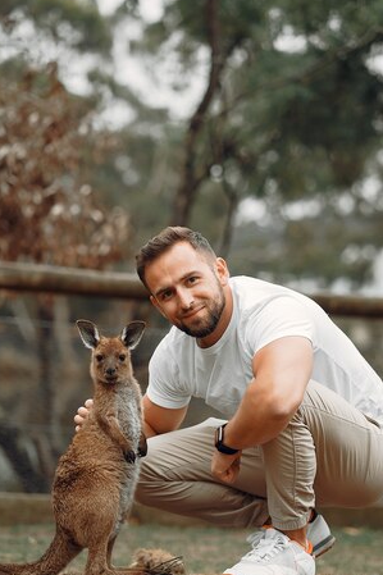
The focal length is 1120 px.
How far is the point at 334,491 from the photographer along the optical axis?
3.70m

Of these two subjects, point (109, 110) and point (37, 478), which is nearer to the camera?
point (37, 478)

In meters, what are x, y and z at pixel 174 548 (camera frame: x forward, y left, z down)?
(4.82, 0.07, 1.13)

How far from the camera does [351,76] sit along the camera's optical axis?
8.51 meters

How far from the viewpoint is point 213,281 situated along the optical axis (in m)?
3.40

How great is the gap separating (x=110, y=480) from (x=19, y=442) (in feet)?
8.46

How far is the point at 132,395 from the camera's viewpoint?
3.59 metres

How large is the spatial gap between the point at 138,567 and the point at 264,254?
15736 millimetres

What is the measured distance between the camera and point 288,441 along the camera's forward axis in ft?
10.9

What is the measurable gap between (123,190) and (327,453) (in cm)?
1781

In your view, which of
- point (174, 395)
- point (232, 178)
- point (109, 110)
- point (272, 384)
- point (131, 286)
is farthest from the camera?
point (109, 110)

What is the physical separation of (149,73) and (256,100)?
9319mm

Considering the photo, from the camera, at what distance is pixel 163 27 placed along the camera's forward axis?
8741 millimetres

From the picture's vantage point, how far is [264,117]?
887cm

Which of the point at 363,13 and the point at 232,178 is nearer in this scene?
the point at 363,13

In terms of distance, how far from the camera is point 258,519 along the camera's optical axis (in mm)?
3848

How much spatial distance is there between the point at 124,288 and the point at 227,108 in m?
3.01

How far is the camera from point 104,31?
62.0 ft

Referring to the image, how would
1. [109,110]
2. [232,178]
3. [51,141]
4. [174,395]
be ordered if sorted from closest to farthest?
1. [174,395]
2. [51,141]
3. [232,178]
4. [109,110]

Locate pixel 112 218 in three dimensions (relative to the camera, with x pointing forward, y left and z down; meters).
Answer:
(7.38, 0.52, -0.45)

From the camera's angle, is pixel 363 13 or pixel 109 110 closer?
pixel 363 13

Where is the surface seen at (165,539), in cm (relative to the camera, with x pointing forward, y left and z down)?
(520, 12, 117)

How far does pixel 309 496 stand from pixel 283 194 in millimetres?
6677
